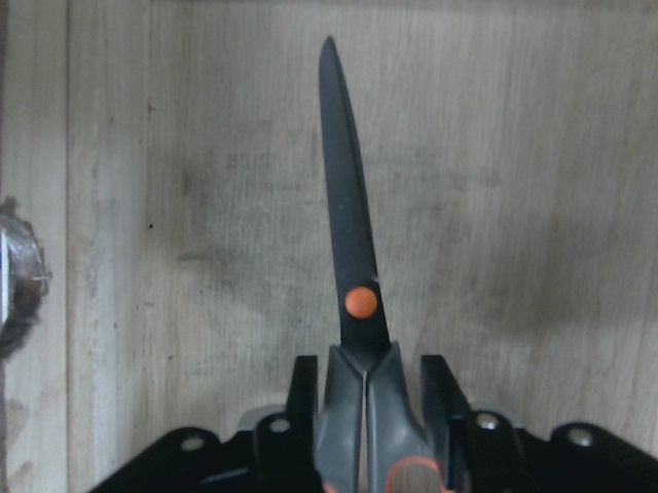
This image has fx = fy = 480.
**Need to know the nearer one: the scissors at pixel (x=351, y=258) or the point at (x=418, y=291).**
The scissors at pixel (x=351, y=258).

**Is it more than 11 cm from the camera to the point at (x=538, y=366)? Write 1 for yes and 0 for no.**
1

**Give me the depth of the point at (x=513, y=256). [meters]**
Around 0.188 m.

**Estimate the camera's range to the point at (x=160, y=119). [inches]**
Around 7.3 in.

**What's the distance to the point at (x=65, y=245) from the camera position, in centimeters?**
Around 14.8 cm.

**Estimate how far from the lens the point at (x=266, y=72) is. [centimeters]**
Around 18.2 cm.

